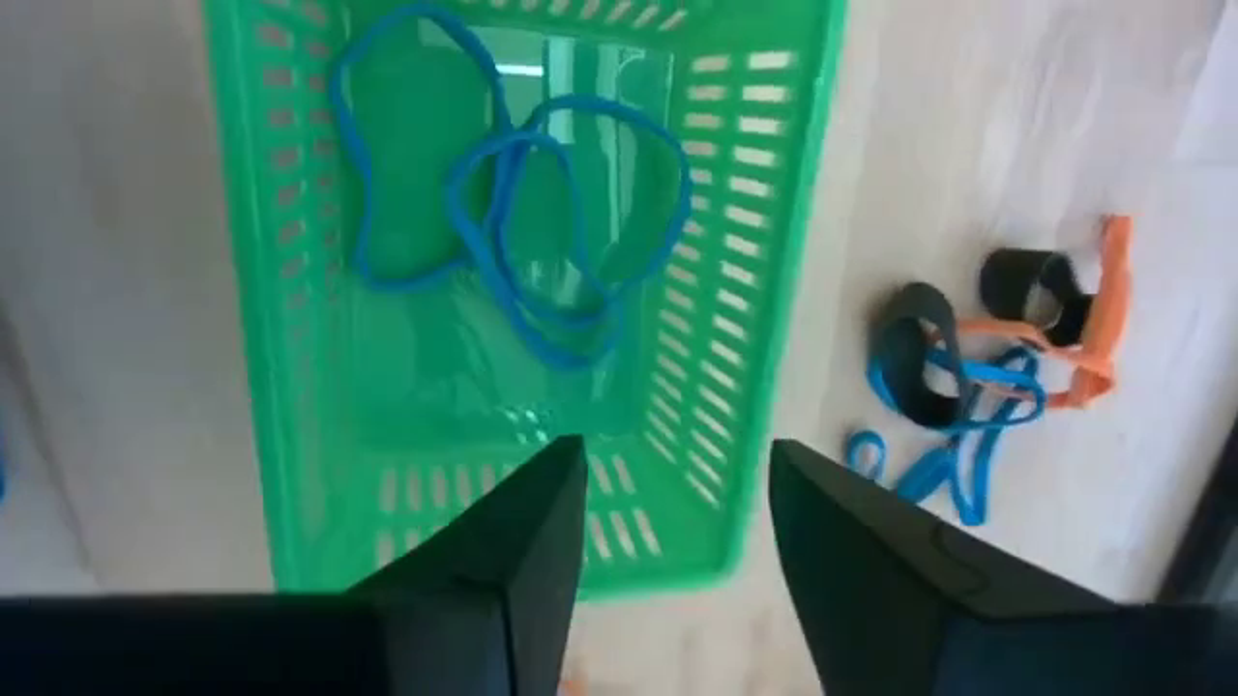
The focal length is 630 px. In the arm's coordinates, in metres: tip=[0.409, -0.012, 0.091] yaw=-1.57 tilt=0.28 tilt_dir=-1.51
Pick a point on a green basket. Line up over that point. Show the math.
Green basket: pixel (407, 399)
Spot straight below the gripper: (578, 316)
Gap right in the picture ≈ -0.051 m
Gap up in the picture ≈ -0.021 m
Picture right, in the arm's axes = (cos(yaw), sin(yaw)) = (cos(-1.57), sin(-1.57)) = (0.001, -1.000)
Picture up, in the arm's axes = (-sin(yaw), cos(yaw)) = (1.000, 0.001)
Move = gap right × picture right + gap up × picture up = -0.051 × (0.001, -1.000) + (-0.021) × (1.000, 0.001) = (-0.021, 0.051) m
Target = tip + move = (0.409, -0.012) + (-0.021, 0.051) = (0.388, 0.039) m
Length of the move = √((-0.021)² + 0.051²) = 0.055 m
Lined up to begin with (within 0.02 m)? 0.055 ≥ 0.02, so no
